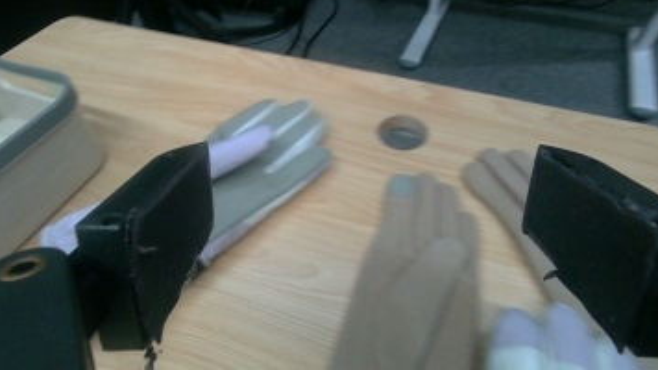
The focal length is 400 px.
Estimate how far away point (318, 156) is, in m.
0.36
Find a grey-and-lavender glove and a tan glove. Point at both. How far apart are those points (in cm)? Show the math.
Grey-and-lavender glove: at (261, 156), depth ≈ 35.7 cm
Tan glove: at (418, 278), depth ≈ 27.5 cm
Offset in the image plane ≈ 14.6 cm
Depth offset = 35.7 − 27.5 = 8.2 cm
Straight-line distance = √(offset in the image plane² + depth offset²) = √(14.6² + 8.2²) = 16.7 cm
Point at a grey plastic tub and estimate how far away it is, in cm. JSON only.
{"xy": [28, 93], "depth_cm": 37.4}
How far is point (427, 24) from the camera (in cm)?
157.4
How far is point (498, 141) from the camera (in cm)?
38.4
